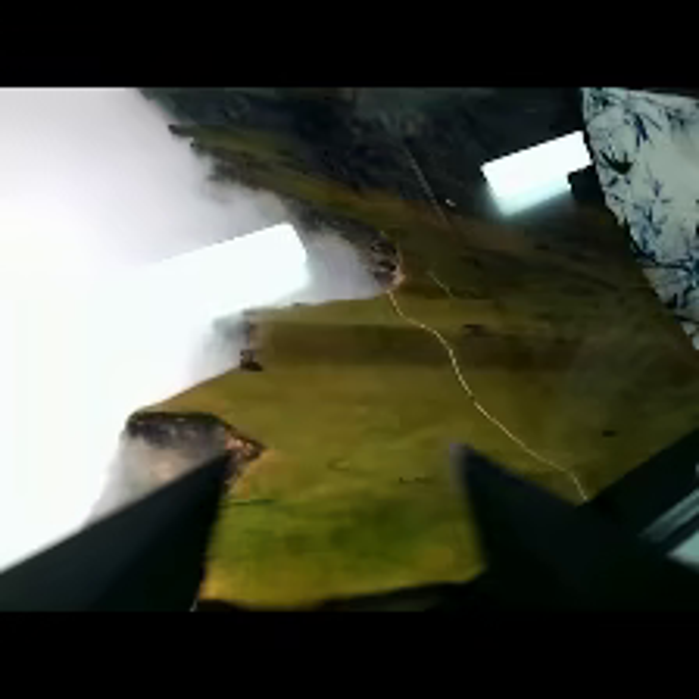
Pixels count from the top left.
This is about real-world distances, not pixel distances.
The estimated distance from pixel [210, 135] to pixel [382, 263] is 16 cm.
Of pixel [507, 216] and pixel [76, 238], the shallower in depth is pixel [76, 238].
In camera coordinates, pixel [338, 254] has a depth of 56 cm.
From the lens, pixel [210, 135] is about 56 cm away.
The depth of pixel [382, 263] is 58 cm.
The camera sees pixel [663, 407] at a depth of 62 cm.
